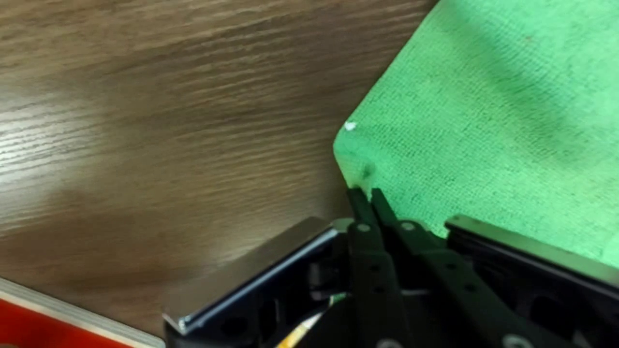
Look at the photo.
[request] How far apart are pixel (547, 293) and the cloth @ (483, 121) in real space, point to point (cm)? A rough figure will do.
[reply] 9 cm
[request] Do you think pixel (333, 271) or the cloth @ (483, 121) is closer to the camera?
[reply] Pixel (333, 271)
[request] what depth is pixel (436, 121) at
In cm, please. A rough figure will do.
[reply] 17 cm
[request] is pixel (270, 142) more distant from the lens than pixel (493, 256)
[reply] Yes
[request] Please tell me the depth of pixel (547, 293) as seen from the camera. In cm, please. A rough figure will do.
[reply] 10 cm
[request] Not the pixel distance, the real one: how far is pixel (42, 282) from pixel (493, 256) (cm)? A rough figure will do.
[reply] 25 cm
[request] Estimate how far from the lens pixel (42, 282) is. In cm, please. A rough figure will do.
[reply] 22 cm
